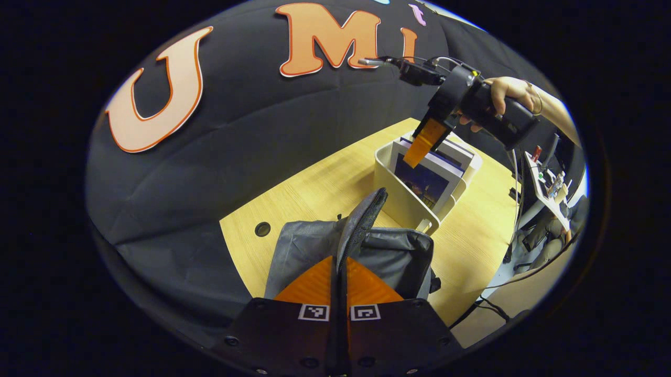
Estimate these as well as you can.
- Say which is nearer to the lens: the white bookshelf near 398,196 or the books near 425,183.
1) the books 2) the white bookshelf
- 1)
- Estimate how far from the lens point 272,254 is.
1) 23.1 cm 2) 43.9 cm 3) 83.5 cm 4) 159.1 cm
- 2)
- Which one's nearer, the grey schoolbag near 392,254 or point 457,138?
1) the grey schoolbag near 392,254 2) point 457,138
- 1)
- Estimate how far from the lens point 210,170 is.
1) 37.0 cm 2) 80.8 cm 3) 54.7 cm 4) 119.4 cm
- 1)
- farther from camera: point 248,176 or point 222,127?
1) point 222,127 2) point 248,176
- 2)
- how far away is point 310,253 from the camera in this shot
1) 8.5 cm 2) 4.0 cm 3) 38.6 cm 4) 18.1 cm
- 3)
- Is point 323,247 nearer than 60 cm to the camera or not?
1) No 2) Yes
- 2)
